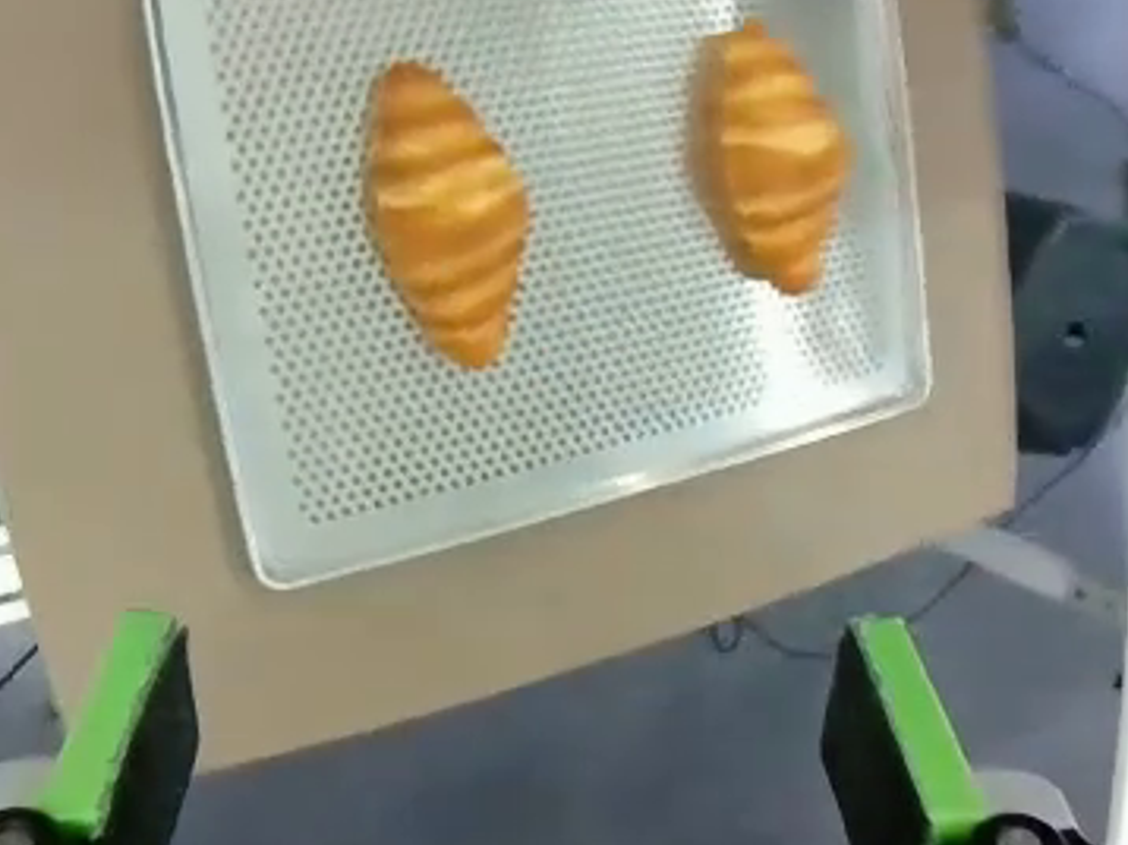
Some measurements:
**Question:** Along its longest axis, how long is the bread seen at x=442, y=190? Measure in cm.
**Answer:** 12.7 centimetres

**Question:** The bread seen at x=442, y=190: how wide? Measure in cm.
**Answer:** 7.2 centimetres

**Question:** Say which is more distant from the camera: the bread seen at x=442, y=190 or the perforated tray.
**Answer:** The perforated tray

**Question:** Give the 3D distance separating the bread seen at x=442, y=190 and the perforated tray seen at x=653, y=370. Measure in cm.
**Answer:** 16.8 centimetres

